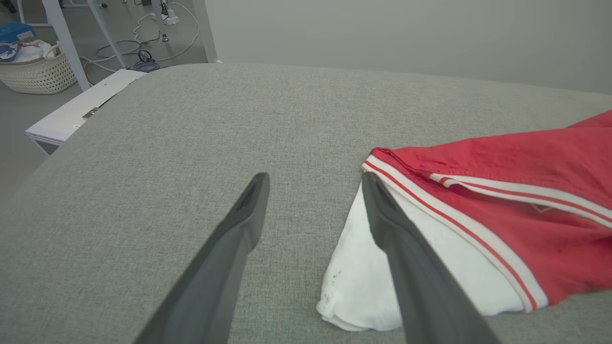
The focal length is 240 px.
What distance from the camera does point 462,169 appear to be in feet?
0.64

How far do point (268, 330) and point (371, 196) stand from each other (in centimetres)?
11.5

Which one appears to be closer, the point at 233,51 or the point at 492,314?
the point at 492,314

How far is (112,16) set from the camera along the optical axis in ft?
5.33

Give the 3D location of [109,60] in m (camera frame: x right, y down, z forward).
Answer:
(-0.990, -0.524, 1.134)

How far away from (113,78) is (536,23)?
1.15 meters

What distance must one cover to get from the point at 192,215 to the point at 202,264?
0.14 m

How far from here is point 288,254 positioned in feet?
0.55

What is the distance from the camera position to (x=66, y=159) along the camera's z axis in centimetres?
23.5

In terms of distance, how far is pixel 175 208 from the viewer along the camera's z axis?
0.19m

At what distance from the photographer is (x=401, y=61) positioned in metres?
0.59

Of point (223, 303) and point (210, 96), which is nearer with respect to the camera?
point (223, 303)

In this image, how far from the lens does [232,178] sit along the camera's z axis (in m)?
0.21

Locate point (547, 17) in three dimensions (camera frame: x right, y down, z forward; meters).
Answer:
(0.543, -0.330, 0.483)

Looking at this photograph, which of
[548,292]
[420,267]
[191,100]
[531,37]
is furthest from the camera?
[531,37]

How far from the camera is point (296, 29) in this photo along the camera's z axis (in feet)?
1.82

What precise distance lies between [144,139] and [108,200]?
79 millimetres

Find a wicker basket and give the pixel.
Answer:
(36, 71)
